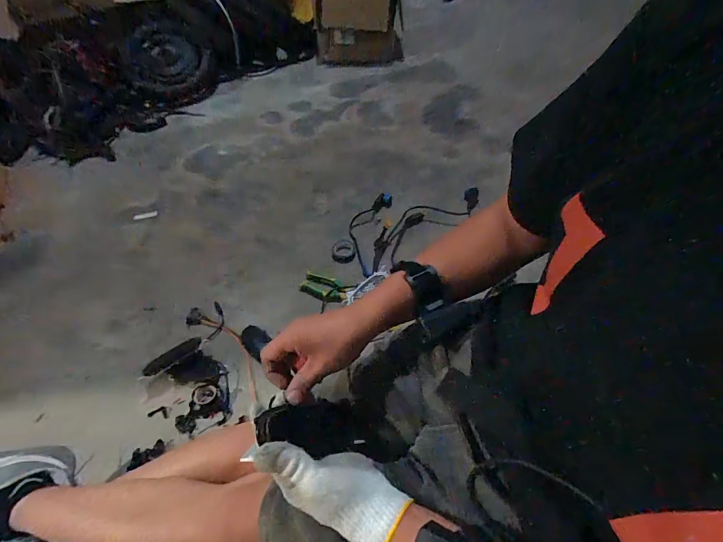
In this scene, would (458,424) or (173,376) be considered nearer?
(458,424)

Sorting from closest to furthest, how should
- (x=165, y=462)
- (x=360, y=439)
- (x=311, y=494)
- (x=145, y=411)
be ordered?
(x=311, y=494), (x=360, y=439), (x=165, y=462), (x=145, y=411)

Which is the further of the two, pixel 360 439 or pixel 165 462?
pixel 165 462

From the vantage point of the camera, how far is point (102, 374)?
2.927ft

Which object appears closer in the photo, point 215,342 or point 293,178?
point 215,342

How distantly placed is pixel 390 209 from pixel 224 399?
699 millimetres

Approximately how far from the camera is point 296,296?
3.284ft

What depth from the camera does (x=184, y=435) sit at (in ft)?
2.505

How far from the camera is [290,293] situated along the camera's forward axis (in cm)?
100.5

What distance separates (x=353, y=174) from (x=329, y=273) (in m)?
0.457

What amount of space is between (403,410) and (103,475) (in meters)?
0.676

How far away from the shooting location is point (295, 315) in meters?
0.981

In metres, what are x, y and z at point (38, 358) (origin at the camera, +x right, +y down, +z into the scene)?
(-0.736, 0.200, 0.856)

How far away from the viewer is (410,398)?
43.4 centimetres

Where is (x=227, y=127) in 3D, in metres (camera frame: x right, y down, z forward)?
(-0.438, -0.469, 1.231)

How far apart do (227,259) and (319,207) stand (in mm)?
329

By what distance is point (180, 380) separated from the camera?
81.3 cm

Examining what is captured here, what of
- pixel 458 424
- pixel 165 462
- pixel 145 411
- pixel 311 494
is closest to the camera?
pixel 311 494

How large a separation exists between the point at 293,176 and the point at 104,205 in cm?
58.6

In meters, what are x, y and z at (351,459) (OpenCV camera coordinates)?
(-0.011, 0.202, 0.403)

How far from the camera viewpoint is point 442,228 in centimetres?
109.7

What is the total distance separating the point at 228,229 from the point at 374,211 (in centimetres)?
44.4

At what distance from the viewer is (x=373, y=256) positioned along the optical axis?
1.020 metres
